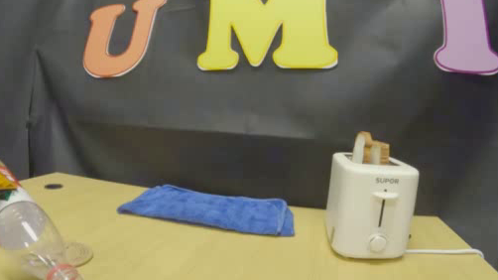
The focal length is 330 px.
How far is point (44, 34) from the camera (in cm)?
110.4
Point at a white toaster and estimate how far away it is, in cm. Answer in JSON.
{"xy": [373, 188], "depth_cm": 44.8}
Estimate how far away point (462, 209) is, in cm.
62.0
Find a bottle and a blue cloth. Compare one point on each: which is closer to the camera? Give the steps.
Bottle: at (11, 217), depth ~ 23.9 cm
Blue cloth: at (249, 215), depth ~ 66.9 cm
Comparison: 23.9 < 66.9
Closer to the camera: bottle
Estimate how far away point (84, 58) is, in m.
1.019
